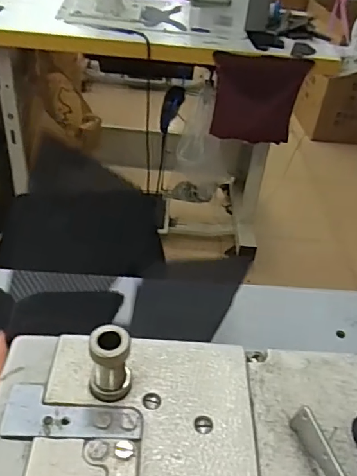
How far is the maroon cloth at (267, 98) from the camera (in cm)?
133.9
